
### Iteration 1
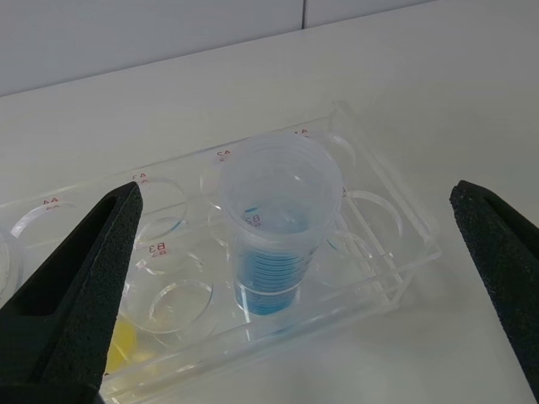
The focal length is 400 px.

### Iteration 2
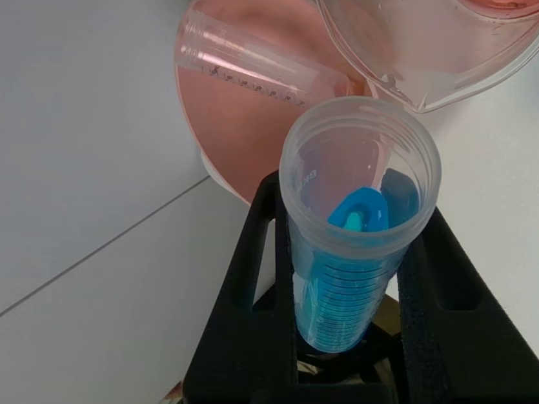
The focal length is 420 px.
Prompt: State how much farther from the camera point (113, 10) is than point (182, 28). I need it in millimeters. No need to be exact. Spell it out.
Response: fifty-two millimetres

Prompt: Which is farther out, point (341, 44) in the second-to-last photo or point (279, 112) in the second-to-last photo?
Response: point (341, 44) in the second-to-last photo

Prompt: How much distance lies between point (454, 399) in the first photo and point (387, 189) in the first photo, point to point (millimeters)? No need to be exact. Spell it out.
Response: one hundred twenty-seven millimetres

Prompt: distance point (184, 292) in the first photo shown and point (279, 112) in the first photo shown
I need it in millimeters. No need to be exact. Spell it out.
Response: one hundred fifty-six millimetres

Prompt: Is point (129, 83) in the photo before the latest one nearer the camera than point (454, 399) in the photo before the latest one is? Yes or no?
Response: no

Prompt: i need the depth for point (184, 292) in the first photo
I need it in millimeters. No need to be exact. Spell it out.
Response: two hundred sixteen millimetres

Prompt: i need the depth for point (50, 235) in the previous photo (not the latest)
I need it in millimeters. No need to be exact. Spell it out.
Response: two hundred thirty-seven millimetres

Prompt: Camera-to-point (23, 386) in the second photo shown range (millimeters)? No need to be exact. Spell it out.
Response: three hundred ninety-nine millimetres

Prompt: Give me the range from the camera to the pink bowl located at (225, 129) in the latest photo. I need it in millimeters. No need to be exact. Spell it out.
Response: three hundred two millimetres

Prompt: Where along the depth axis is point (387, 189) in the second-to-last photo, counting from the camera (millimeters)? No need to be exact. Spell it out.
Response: two hundred fifty-nine millimetres

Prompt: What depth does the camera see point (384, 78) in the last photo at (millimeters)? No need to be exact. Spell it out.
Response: one hundred forty-eight millimetres

